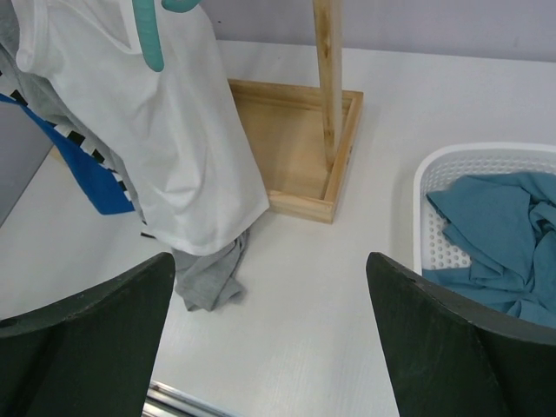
[request] Work out how far the spot at pixel (82, 365) is from the camera's viewpoint. [millimeters] No need to be exact. Answer in a sentence.
[reply] That's 77 mm.
[request] Give me the depth of the white basket at (434, 182). [millimeters] No need to be exact. Answer in a sentence.
[reply] The white basket at (434, 182) sits about 523 mm away.
[request] checking depth order, the teal garment at (495, 226) or the spot at pixel (182, 29) nearer the camera? Tell me briefly.
[reply] The spot at pixel (182, 29), by the look of it.
